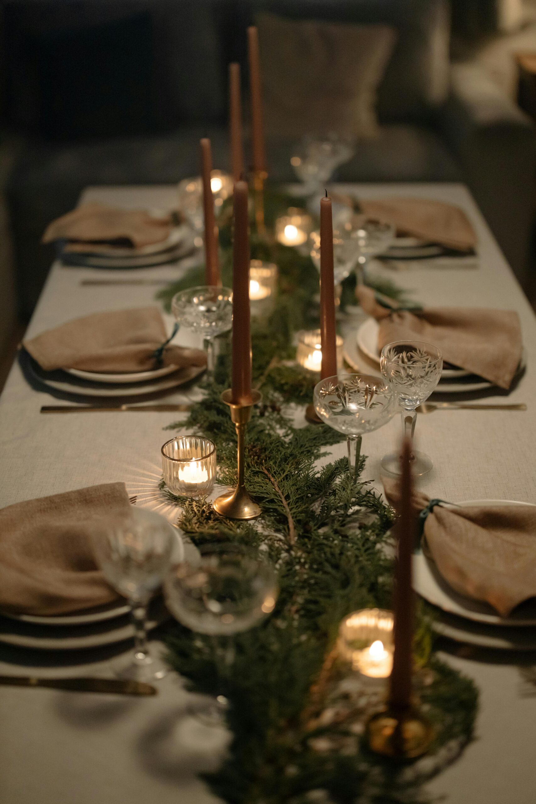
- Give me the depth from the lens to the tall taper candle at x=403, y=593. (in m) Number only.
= 1.14
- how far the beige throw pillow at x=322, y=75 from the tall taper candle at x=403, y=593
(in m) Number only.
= 2.59
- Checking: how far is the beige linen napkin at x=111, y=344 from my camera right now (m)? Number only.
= 1.80
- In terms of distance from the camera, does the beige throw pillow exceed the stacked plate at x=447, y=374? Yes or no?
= Yes
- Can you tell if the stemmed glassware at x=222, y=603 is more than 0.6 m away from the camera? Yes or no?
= Yes
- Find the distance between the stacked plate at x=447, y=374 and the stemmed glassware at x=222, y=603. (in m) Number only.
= 0.62
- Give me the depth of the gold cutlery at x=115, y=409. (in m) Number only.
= 1.68
